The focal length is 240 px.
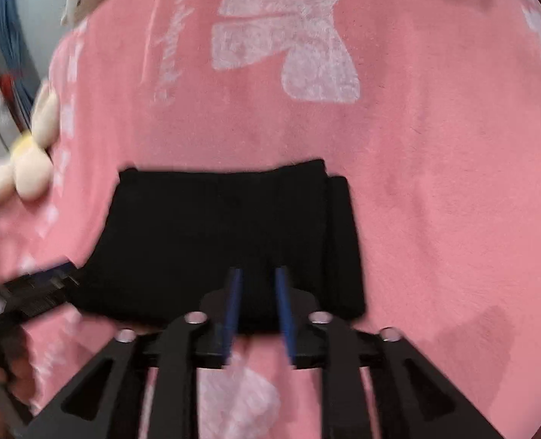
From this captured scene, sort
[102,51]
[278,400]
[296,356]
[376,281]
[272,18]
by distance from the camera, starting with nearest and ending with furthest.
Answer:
1. [296,356]
2. [278,400]
3. [376,281]
4. [272,18]
5. [102,51]

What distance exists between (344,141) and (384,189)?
3.15 inches

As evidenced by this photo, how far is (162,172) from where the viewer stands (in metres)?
0.289

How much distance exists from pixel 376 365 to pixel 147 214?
0.884 ft

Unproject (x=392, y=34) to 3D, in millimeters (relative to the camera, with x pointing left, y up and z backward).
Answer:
(-177, 258, -218)

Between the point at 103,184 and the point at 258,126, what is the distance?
0.949 feet

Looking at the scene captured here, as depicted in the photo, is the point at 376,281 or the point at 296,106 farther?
the point at 296,106

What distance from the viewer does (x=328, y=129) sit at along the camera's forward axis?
270mm

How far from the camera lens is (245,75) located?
11.53 inches

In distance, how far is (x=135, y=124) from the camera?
1.071 feet

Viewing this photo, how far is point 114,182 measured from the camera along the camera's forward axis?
328 millimetres

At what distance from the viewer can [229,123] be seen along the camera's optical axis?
300 millimetres

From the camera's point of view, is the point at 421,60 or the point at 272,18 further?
the point at 272,18

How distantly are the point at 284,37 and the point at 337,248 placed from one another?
30.5 centimetres

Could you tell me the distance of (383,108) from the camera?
244 mm

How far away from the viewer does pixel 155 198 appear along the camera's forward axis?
266mm

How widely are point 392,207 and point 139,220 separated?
0.278 meters

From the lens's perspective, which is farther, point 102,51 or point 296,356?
point 102,51

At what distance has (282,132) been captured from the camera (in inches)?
11.24

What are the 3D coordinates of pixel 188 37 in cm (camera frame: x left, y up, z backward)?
(13.5, 30.7, -28.8)

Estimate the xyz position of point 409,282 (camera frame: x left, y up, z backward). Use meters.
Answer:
(-0.110, -0.050, -0.158)

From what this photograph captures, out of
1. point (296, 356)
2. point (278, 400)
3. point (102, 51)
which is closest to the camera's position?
point (296, 356)

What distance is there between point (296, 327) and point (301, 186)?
177 mm
